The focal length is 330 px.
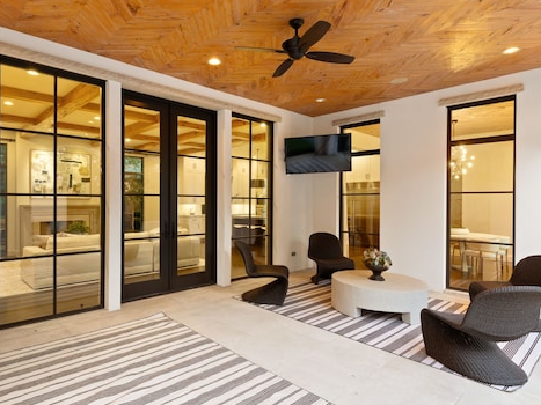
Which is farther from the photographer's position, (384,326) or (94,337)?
(384,326)

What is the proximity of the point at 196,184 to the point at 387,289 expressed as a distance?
10.5 feet

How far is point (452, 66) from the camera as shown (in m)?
4.58

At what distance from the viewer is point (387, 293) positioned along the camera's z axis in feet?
13.1

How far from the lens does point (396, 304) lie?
4013mm

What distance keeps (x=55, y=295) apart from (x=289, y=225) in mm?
4233

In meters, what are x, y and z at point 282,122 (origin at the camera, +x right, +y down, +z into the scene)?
(0.20, -1.59, 6.56)

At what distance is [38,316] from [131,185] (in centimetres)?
195

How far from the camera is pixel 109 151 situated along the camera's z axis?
3991 mm

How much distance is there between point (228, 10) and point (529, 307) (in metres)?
3.55

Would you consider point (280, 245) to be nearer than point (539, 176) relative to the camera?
No

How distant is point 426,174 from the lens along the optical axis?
568cm

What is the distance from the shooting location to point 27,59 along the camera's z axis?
3264 millimetres

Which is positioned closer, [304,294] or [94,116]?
[94,116]

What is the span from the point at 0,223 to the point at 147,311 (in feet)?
6.40

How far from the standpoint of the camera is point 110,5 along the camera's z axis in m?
2.85

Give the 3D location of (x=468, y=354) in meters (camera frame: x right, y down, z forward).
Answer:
(1.64, 1.28, 2.99)

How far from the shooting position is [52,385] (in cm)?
239

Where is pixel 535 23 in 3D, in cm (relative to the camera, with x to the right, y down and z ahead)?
(258, -176, 352)

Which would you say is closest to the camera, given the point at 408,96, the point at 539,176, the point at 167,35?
the point at 167,35

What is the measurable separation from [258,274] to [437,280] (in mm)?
3004

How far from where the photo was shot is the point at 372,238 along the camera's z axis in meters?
6.51

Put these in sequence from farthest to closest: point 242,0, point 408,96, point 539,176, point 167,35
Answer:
point 408,96 → point 539,176 → point 167,35 → point 242,0
